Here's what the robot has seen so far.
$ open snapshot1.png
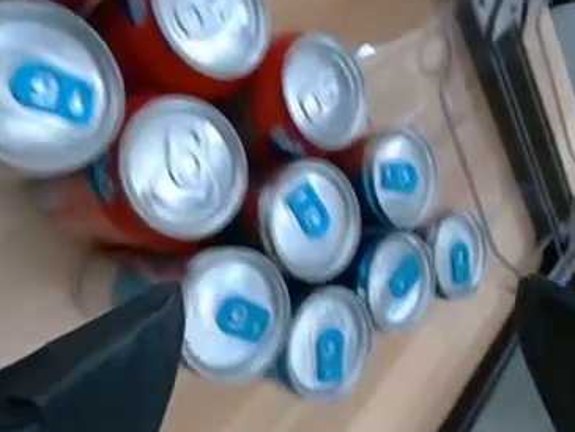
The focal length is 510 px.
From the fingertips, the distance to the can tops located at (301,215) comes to 124 mm.
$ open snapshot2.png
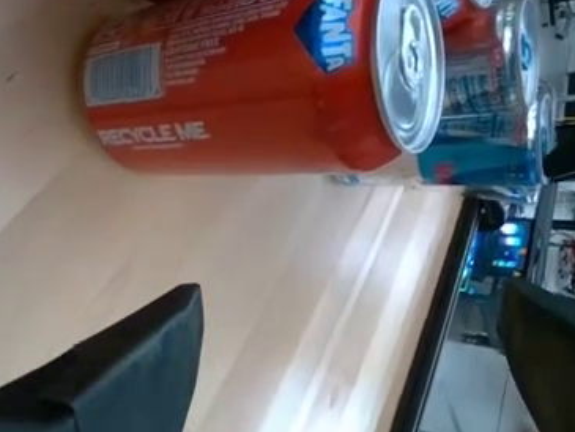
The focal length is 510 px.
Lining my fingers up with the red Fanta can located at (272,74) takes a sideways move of 18 mm left.
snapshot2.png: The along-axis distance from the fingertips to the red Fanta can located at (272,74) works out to 53 mm.
